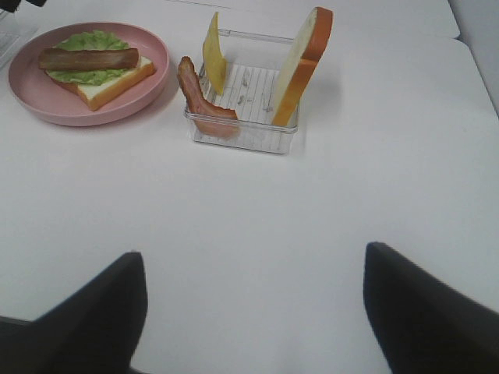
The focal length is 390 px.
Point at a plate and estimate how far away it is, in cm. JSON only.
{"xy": [47, 100], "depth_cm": 50.4}
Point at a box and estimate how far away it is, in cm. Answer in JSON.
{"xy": [255, 56], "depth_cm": 57.8}
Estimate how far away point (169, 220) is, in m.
0.41
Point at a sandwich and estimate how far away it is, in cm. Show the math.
Position in the image: (96, 65)
Endpoints: (60, 86), (127, 42)
Size in pixels = √((127 − 60)² + (86 − 42)²) = 80 px
Real size ≈ 11.1 cm
Depth = focal length × real size / size in pixels = 390 × 11.1 / 80 = 54.1 cm
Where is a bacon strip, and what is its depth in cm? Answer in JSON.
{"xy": [52, 58], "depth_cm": 51.7}
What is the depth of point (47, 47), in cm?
55.6
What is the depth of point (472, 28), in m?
0.65
